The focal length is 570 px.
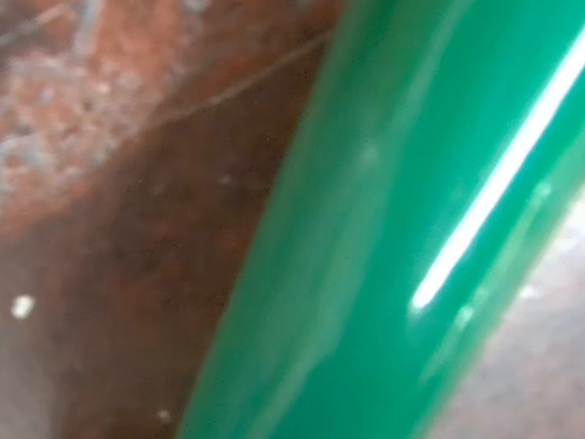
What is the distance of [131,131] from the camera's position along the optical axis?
0.07 m

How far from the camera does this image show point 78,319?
7.1cm

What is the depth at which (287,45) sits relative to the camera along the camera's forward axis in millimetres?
66

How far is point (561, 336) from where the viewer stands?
0.272ft

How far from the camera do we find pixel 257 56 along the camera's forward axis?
0.07 meters

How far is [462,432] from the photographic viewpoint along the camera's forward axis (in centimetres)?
8.6

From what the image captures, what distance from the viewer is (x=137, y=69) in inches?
2.49

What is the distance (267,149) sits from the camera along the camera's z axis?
0.225 feet

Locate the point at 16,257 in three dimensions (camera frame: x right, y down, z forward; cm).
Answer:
(-3.5, 0.4, 6.7)

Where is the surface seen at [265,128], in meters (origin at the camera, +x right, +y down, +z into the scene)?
(-0.004, -0.009, 0.068)

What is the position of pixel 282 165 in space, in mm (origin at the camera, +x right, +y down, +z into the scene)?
(-2, -5, 63)

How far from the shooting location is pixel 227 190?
0.07 m
